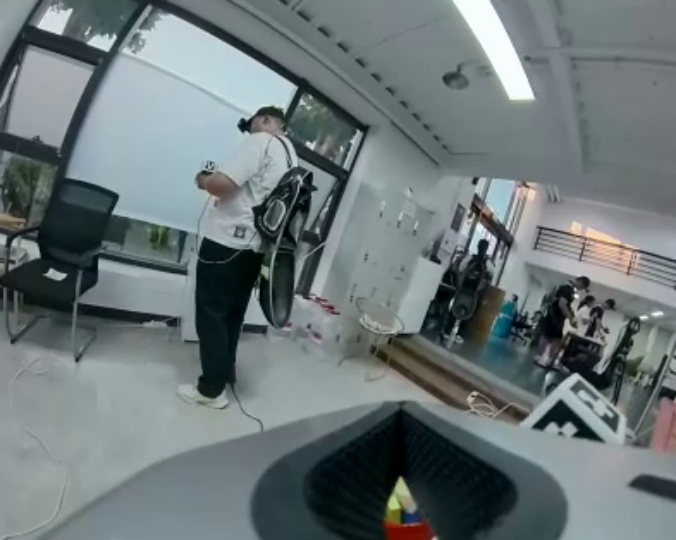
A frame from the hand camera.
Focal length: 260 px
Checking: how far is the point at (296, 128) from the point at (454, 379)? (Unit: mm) Best guess: 3028mm.
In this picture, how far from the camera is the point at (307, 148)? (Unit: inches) About 102.2in from the camera.
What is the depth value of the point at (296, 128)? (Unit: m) Looks like 2.486m.
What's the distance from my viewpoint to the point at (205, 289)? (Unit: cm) Its depth is about 133.5cm.
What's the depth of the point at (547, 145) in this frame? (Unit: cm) 195.7cm or so.
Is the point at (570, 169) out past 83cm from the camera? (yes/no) yes
